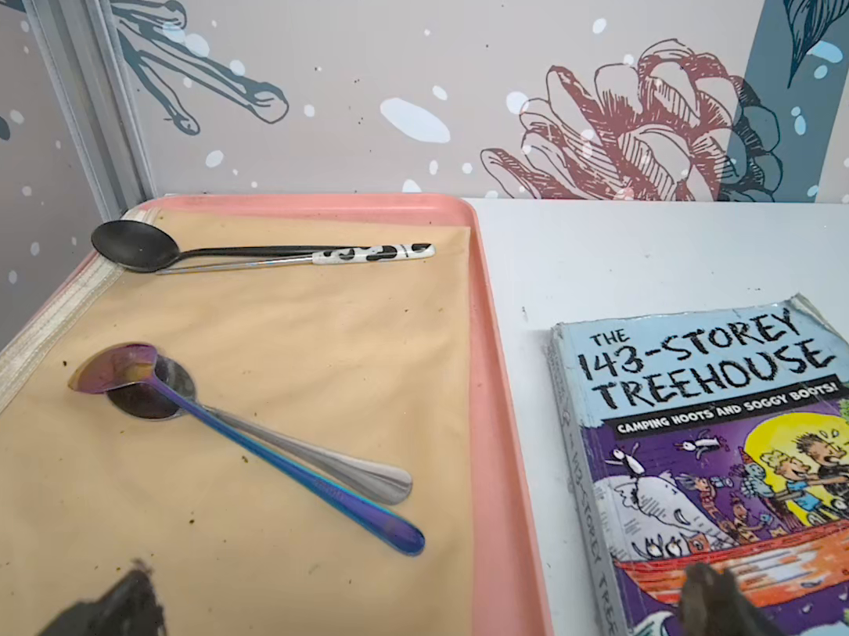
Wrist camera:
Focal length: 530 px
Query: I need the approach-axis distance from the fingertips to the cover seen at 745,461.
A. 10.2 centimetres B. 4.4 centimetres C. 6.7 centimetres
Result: A
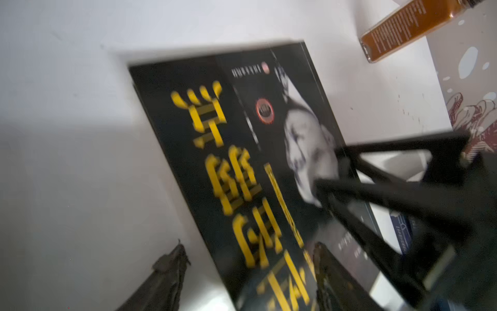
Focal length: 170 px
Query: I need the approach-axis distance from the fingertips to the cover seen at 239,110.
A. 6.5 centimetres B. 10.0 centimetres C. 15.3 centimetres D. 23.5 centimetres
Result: A
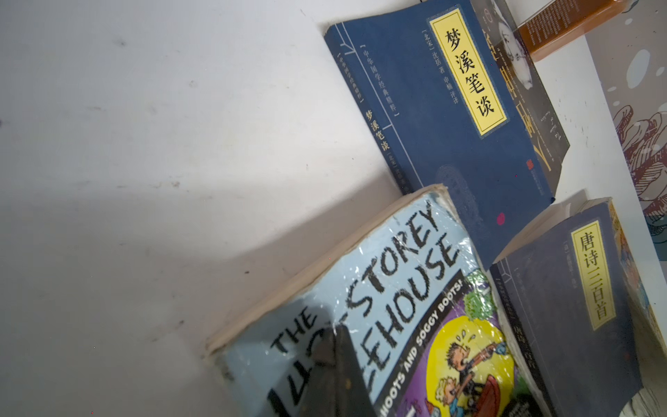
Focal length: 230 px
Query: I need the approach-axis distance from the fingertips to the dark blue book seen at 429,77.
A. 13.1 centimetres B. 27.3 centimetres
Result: A
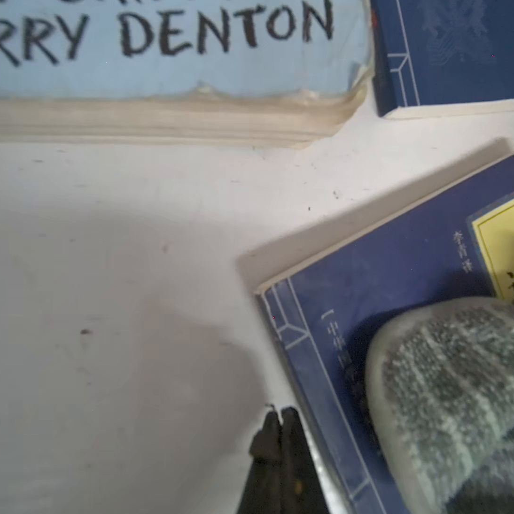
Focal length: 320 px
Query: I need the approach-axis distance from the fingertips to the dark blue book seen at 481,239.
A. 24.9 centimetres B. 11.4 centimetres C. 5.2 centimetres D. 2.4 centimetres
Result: C
